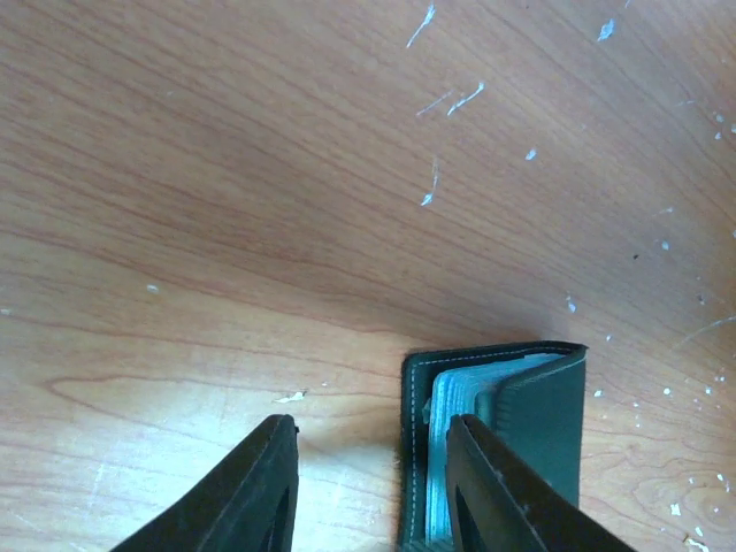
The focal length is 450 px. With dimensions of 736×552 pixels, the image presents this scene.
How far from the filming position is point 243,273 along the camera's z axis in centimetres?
13.7

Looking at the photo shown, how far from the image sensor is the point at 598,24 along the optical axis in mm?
193

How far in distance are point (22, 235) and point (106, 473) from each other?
0.068 meters

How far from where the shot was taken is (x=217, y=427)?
138 mm

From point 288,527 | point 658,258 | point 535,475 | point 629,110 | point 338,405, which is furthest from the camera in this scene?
point 658,258

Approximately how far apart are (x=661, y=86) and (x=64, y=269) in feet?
0.854

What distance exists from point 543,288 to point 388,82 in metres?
0.107

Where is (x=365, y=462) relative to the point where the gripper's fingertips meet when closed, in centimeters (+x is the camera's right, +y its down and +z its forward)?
(-0.1, 3.2, 6.7)

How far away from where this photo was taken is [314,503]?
0.509 feet

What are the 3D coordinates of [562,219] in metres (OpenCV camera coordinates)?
(0.086, -0.025, 0.195)

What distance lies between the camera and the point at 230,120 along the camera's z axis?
131 millimetres

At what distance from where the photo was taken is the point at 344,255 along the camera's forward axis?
15.1cm

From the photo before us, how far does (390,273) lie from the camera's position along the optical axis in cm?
16.0

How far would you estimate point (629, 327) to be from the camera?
22.3 cm

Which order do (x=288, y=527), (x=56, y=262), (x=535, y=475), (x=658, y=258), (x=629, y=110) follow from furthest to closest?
(x=658, y=258) > (x=629, y=110) > (x=56, y=262) > (x=288, y=527) > (x=535, y=475)

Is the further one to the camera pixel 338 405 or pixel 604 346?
pixel 604 346

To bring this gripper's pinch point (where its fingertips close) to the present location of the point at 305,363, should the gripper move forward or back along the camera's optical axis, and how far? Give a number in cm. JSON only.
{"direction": "forward", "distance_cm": 5.4}

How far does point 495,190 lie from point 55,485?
0.172m

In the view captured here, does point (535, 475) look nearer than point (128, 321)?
Yes

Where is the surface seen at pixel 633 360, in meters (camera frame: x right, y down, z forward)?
(0.137, 0.042, 0.227)

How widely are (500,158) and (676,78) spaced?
0.399ft

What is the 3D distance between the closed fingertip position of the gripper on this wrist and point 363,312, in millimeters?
66

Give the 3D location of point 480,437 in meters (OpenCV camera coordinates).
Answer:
(0.020, 0.028, 0.079)

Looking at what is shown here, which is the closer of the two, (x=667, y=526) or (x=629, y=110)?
(x=629, y=110)

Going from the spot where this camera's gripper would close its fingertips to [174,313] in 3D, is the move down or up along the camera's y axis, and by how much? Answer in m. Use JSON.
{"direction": "up", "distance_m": 0.024}

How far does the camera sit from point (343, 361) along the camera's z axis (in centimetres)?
15.5

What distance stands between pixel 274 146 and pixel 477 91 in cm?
8.3
